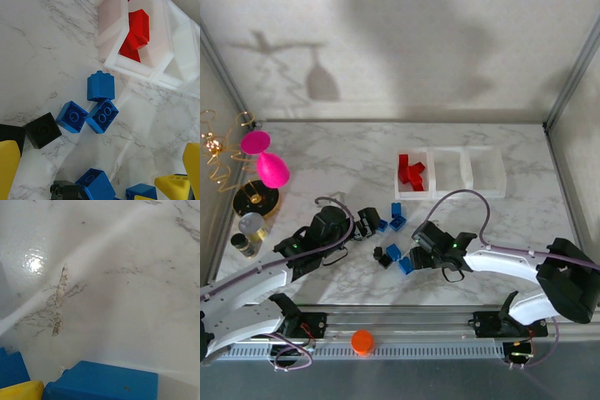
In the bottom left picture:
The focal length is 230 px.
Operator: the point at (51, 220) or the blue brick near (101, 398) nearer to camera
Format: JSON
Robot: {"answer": "blue brick near (101, 398)"}
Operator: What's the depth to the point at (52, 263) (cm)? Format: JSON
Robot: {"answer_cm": 11.8}
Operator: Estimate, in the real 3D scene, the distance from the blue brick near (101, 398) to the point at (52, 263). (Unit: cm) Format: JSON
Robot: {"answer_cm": 6.8}
